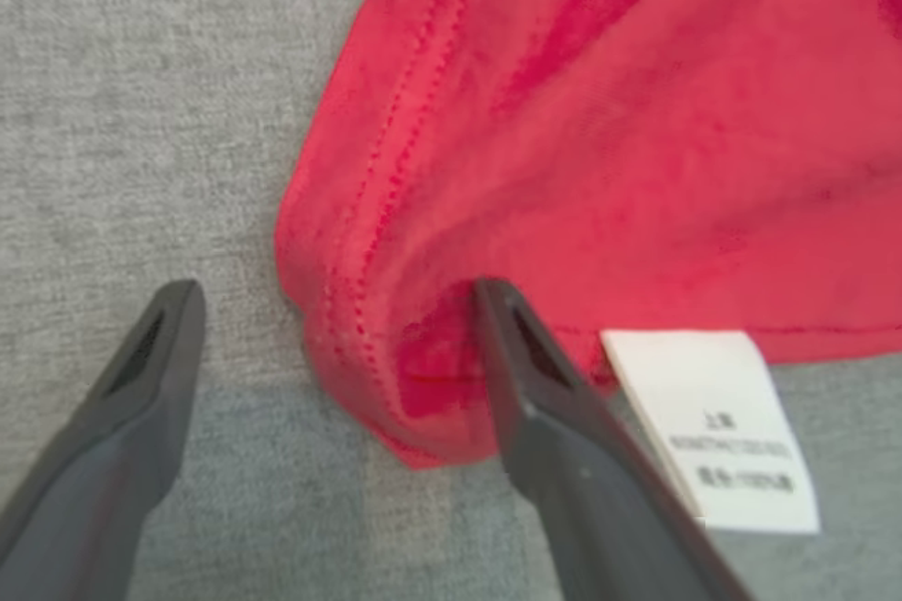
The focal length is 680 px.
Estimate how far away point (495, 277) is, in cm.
10.8
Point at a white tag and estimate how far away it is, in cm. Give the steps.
Position in the image: (692, 373)
Endpoints: (672, 332), (772, 531)
Span in pixels = √((772 − 672)² + (531 − 332)²) = 223 px
Actual span ≈ 3.4 cm
Distance from the camera = focal length × actual span / span in pixels = 680 × 3.4 / 223 = 10.4 cm
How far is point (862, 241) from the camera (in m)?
0.12
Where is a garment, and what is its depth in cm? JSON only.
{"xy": [784, 80], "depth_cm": 11.2}
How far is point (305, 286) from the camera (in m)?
0.10
